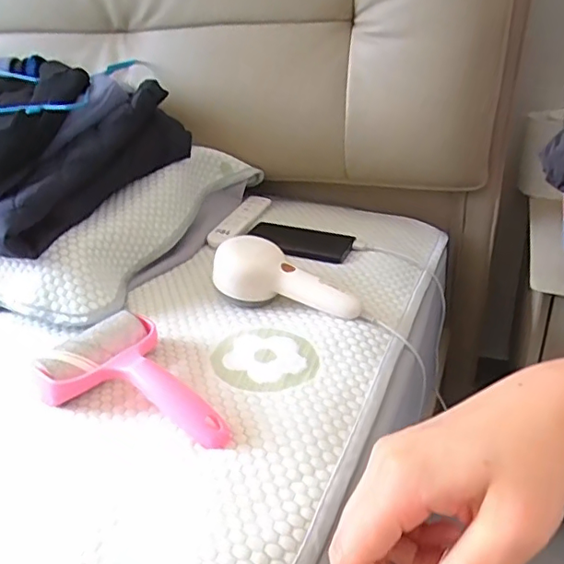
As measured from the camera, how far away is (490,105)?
3.104 feet

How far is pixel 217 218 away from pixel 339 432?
1.531 feet

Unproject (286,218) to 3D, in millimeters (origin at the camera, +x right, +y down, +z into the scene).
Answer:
(6, -95, 847)

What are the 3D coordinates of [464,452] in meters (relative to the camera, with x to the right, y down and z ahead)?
(0.073, 0.068, 0.227)

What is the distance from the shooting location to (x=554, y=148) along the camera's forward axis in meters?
0.620

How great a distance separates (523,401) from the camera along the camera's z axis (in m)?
0.242

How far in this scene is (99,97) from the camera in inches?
28.65

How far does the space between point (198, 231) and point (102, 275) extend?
0.195 meters

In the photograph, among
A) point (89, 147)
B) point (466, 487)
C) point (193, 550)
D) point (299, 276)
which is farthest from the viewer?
point (89, 147)

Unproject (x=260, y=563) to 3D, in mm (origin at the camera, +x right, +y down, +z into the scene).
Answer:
(-14, 179, 359)

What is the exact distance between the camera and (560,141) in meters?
0.623

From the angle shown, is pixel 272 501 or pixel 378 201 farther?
pixel 378 201

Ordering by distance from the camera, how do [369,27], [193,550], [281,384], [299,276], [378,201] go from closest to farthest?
[193,550], [281,384], [299,276], [369,27], [378,201]

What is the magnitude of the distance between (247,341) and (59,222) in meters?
0.266

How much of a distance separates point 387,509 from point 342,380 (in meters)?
0.301

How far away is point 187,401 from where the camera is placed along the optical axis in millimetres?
471

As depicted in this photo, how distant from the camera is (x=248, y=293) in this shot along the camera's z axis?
0.619 metres

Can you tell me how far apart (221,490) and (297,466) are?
6.1 centimetres

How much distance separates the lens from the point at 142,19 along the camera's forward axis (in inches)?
35.13

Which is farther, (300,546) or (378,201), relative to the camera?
(378,201)

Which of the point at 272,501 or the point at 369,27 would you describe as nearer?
the point at 272,501

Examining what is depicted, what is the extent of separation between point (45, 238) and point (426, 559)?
526 millimetres

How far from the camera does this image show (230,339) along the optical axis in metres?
0.576
